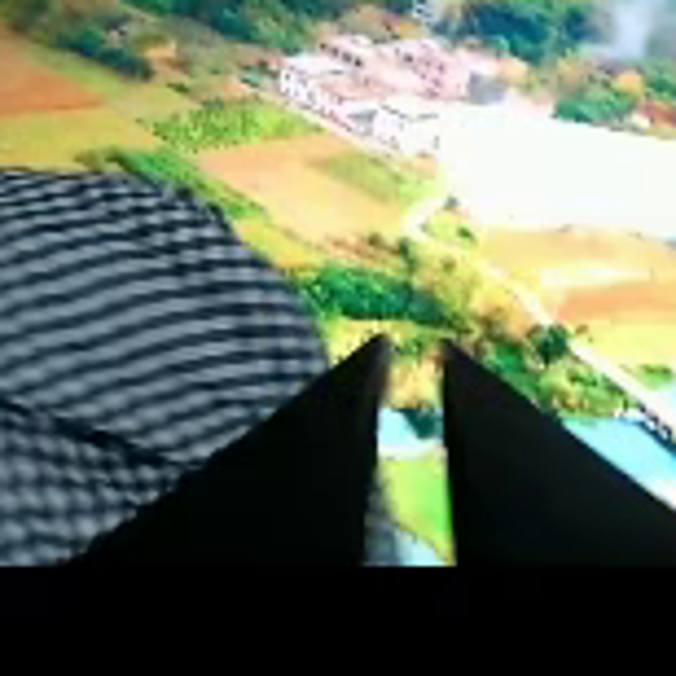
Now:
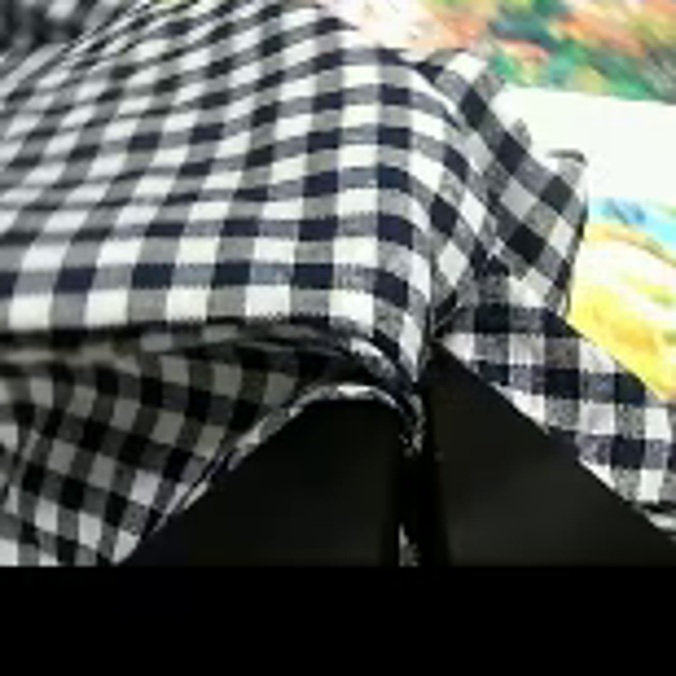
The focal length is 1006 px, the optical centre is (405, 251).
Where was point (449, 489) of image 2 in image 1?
on the gripper
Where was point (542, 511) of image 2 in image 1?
on the gripper
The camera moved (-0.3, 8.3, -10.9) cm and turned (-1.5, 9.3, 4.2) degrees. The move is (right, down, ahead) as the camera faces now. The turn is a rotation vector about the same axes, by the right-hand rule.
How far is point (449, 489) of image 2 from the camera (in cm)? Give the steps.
Same point in image 1: it moves with the camera, so can't triangulate
Estimated depth ≈ 12.1 cm
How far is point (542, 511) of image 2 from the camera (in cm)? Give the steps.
Same point in image 1: it moves with the camera, so can't triangulate
Estimated depth ≈ 11.5 cm
